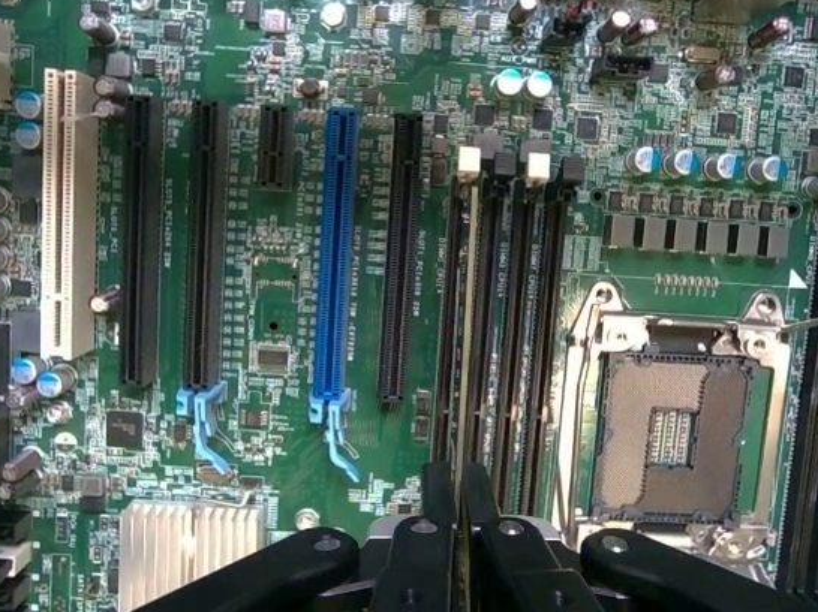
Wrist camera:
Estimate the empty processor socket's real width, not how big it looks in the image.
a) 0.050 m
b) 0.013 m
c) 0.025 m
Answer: a)
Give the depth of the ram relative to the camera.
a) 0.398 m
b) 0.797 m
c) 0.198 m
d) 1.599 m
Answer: c)
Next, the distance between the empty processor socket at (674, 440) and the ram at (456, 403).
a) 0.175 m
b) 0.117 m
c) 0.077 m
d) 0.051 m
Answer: c)
